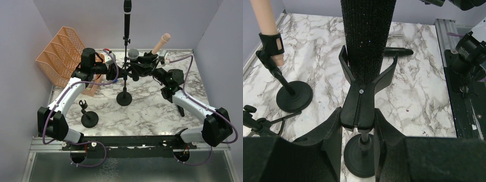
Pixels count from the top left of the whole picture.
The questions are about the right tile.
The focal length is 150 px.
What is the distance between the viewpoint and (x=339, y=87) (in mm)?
504

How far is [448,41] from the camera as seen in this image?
63.0 centimetres

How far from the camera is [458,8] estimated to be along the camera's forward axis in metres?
0.650

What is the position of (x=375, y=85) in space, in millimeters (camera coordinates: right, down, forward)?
(8, -6, 133)

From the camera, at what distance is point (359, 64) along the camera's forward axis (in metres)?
0.134

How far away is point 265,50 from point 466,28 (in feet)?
2.617

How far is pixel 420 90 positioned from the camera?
502 millimetres

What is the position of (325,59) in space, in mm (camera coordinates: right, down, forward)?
(-152, -130, 568)

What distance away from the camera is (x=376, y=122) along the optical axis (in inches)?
4.22

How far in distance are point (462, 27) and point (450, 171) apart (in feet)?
2.776

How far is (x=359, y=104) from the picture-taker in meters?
0.121

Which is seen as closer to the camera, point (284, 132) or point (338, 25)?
point (284, 132)

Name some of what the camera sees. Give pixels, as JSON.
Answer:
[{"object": "stand", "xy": [355, 161]}]

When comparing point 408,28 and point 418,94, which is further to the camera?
point 408,28

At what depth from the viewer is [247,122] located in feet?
0.946

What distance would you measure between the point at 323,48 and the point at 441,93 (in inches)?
18.62

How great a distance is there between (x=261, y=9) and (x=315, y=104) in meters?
0.272

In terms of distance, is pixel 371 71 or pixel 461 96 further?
pixel 461 96
